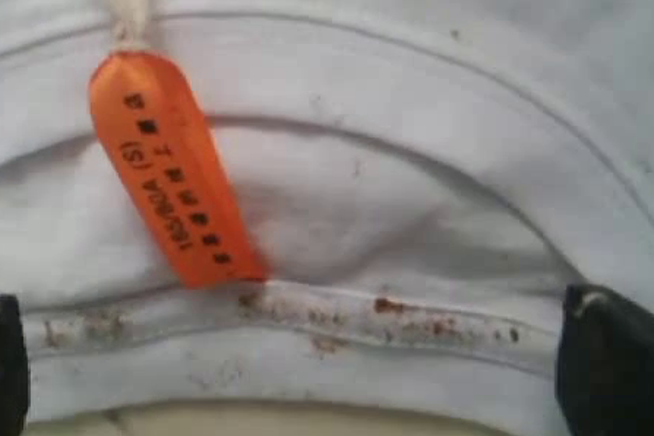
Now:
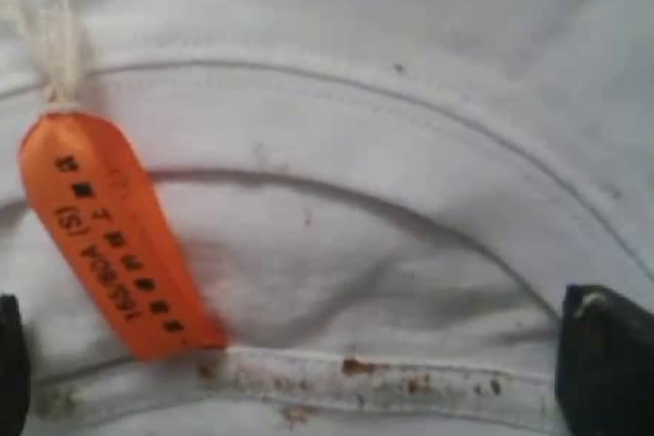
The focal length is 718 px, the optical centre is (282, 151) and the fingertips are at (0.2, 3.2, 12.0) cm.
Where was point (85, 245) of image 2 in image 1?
[146, 178]
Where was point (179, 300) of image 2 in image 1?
[228, 235]
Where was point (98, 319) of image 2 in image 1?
[152, 248]
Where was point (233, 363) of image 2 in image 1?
[272, 295]
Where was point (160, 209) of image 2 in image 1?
[216, 152]
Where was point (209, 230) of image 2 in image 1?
[262, 174]
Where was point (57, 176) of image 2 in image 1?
[124, 112]
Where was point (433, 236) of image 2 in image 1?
[474, 196]
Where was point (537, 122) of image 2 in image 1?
[581, 95]
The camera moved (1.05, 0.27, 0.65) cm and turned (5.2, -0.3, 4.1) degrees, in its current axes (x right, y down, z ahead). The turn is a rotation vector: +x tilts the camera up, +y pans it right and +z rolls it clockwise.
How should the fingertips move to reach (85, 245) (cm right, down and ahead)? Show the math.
In image 1: (146, 178)
Lens distortion: small
Without the rotation = (146, 178) rotated by (-5.2, 0.3, -4.1) degrees = (153, 253)
Shift in x = 153 − 85 = 68 px
Pixels from centre = 153 − 282 = -129 px
Depth = (focal length × move right − pixels from centre × move ahead) ÷ shift = (718 × 1.05 − (-129) × 0.65) ÷ 68 = (753.9 − (-83.85)) ÷ 68 = 837.75 ÷ 68 = 12.3 cm
Right of the camera = (x − centre x) × depth ÷ focal length = (85 − 282) × 12.3 ÷ 718 = -3.4 cm
Down from the camera = (y − centre y) × depth ÷ focal length = (245 − 151) × 12.3 ÷ 718 = 1.6 cm
From the fingertips = (right, down, depth) − fingertips = (-3.4, 1.6, 12.3) − (0.2, 3.2, 12.0) = (-3.6, -1.6, 0.3) cm
Between the fingers? maybe
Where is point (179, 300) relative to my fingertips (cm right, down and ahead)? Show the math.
In image 1: (228, 235)
Lens distortion: small
Without the rotation = (228, 235) rotated by (-5.2, 0.3, -4.1) degrees = (240, 305)
Shift in x = 240 − 179 = 61 px
Pixels from centre = 240 − 282 = -42 px
Depth = (focal length × move right − pixels from centre × move ahead) ÷ shift = (718 × 1.05 − (-42) × 0.65) ÷ 61 = (753.9 − (-27.3)) ÷ 61 = 781.2 ÷ 61 = 12.8 cm
Right of the camera = (x − centre x) × depth ÷ focal length = (179 − 282) × 12.8 ÷ 718 = -1.8 cm
Down from the camera = (y − centre y) × depth ÷ focal length = (300 − 151) × 12.8 ÷ 718 = 2.7 cm
From the fingertips = (right, down, depth) − fingertips = (-1.8, 2.7, 12.8) − (0.2, 3.2, 12.0) = (-2.0, -0.5, 0.8) cm
Between the fingers? maybe
